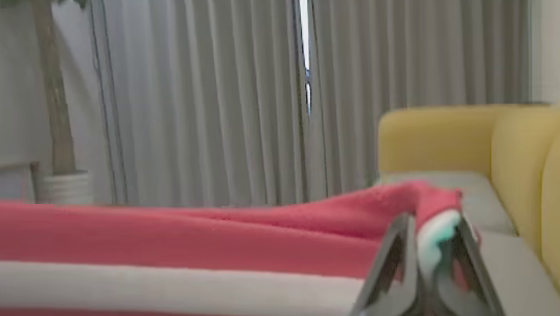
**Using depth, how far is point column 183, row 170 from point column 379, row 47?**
1.61 m

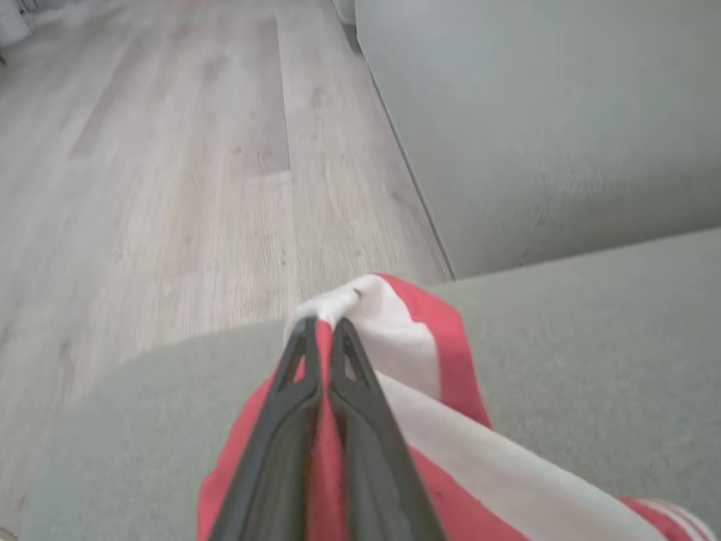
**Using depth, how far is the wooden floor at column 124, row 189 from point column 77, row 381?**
0.60 m

